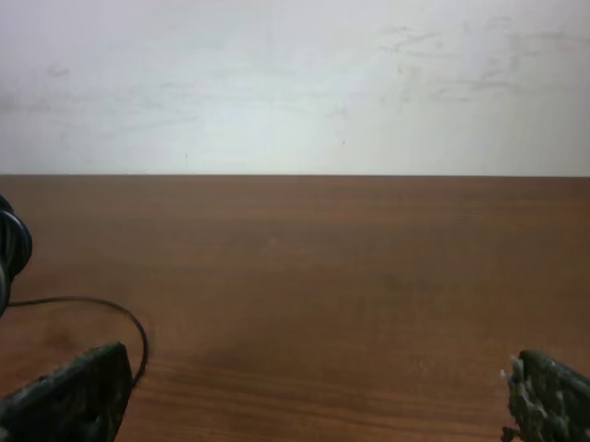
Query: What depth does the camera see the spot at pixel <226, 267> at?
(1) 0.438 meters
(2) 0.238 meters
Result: 1
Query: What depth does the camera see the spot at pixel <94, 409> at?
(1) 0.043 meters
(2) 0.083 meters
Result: 2
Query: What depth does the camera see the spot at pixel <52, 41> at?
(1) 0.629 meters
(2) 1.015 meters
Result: 1
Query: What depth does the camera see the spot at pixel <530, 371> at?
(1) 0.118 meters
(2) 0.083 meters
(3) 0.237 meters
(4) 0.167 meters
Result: 2
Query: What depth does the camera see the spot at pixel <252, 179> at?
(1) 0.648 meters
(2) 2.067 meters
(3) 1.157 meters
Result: 1
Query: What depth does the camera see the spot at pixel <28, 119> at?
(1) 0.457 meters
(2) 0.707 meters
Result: 2
